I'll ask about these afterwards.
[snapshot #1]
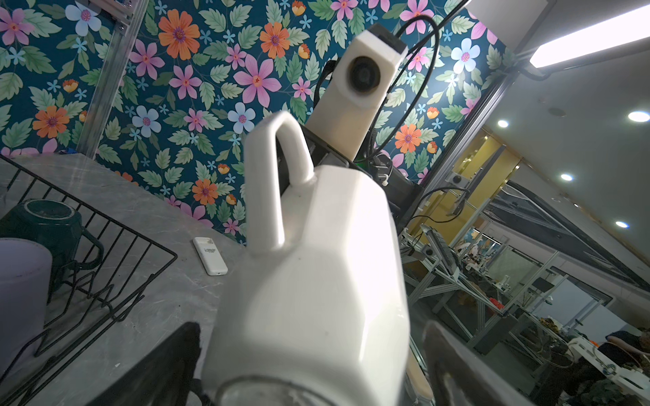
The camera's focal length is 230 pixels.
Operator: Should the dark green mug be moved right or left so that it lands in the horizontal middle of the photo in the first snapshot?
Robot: right
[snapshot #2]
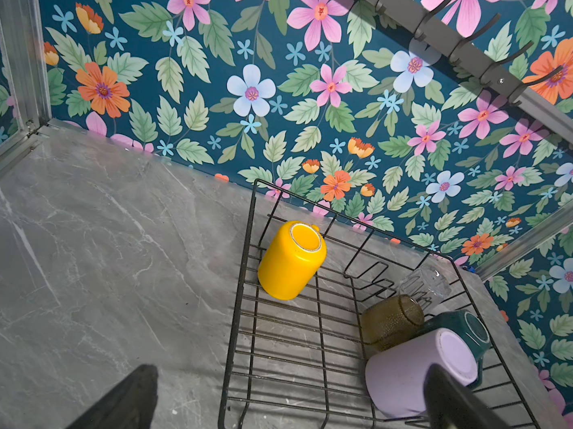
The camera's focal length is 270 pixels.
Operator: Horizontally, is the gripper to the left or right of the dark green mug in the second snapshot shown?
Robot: left
